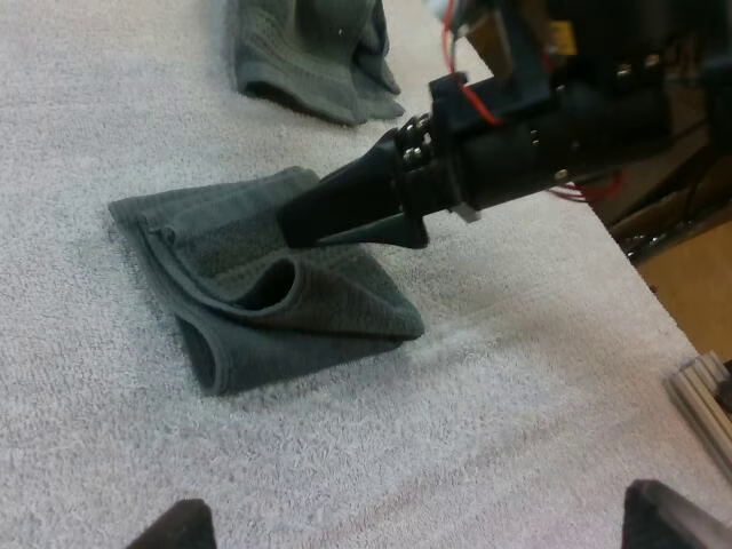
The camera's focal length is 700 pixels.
<question>What's the distance from my viewpoint to the slatted rail at 703,400?
A) 18 cm
B) 107 cm
C) 33 cm
D) 60 cm</question>
<answer>D</answer>
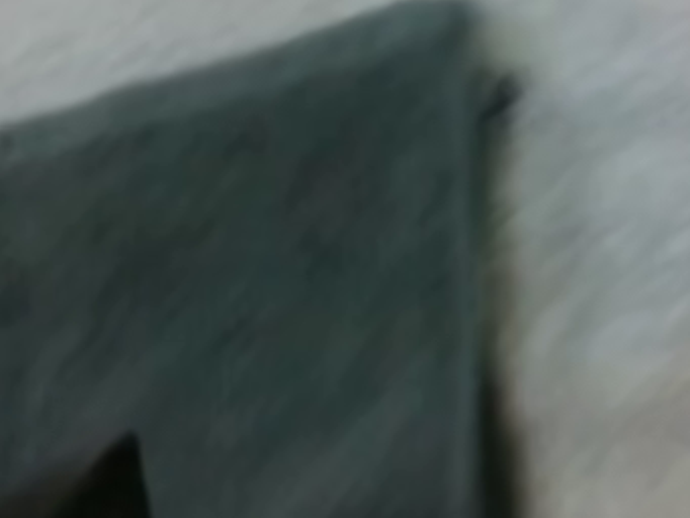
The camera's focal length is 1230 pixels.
<question>What's the distance from my viewpoint to the folded towel at 173,349?
A) 18 cm
B) 32 cm
C) 57 cm</question>
<answer>B</answer>
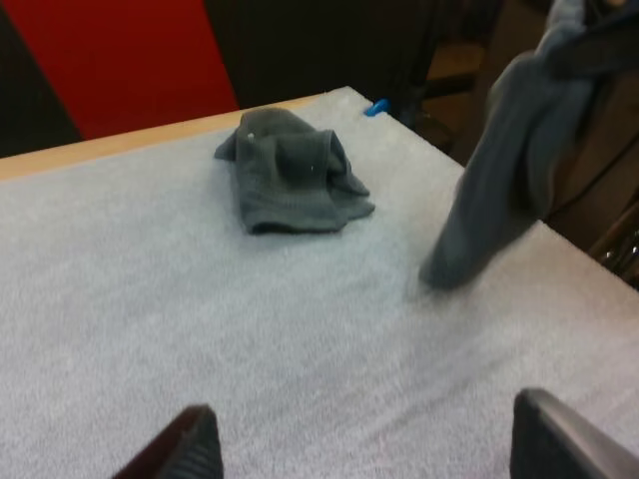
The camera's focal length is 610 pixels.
<question>What's the distance from my viewpoint to the spot at 527,250?
A) 34 cm
B) 70 cm
C) 49 cm</question>
<answer>B</answer>
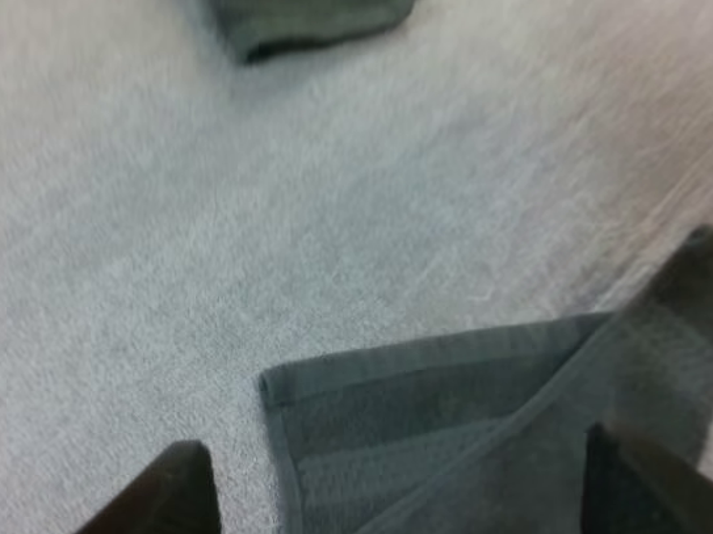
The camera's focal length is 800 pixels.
<question>What's the distance from my viewpoint to the spot at 485,186?
A) 93 cm
B) 44 cm</question>
<answer>B</answer>
